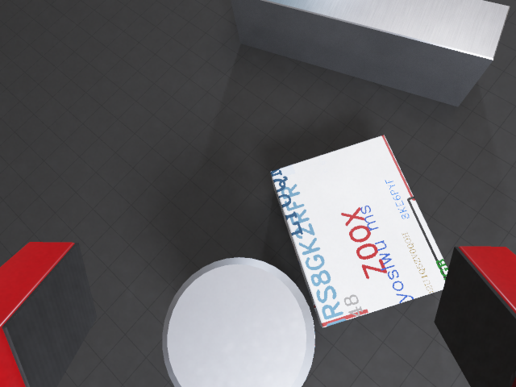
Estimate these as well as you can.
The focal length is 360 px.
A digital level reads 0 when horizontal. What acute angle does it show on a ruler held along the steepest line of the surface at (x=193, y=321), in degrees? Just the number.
0

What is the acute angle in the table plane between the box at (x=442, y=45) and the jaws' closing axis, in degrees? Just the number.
24

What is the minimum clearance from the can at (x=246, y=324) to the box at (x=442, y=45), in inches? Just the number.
7.7

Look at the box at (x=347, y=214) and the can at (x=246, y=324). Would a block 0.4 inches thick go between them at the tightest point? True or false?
false

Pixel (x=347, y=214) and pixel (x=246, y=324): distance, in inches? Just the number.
4.5

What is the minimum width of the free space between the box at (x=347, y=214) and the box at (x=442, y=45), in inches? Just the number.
2.7

